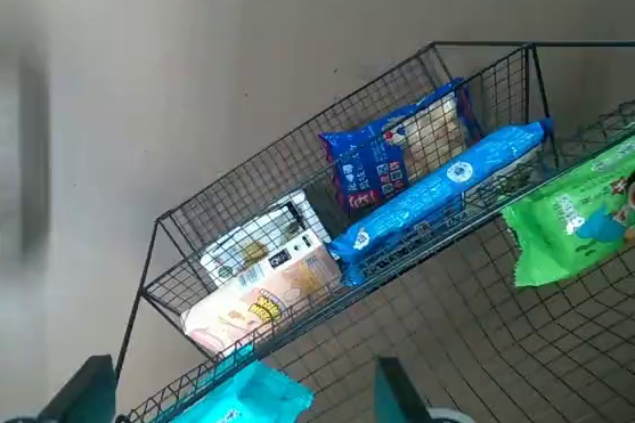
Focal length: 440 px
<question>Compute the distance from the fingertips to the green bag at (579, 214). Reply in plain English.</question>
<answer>Around 17.7 centimetres, I'd say.</answer>
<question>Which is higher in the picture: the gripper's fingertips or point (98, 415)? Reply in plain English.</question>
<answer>In the picture, the gripper's fingertips appear higher than point (98, 415).</answer>
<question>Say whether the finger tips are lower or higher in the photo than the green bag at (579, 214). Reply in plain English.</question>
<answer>The finger tips are lower in the photo.</answer>
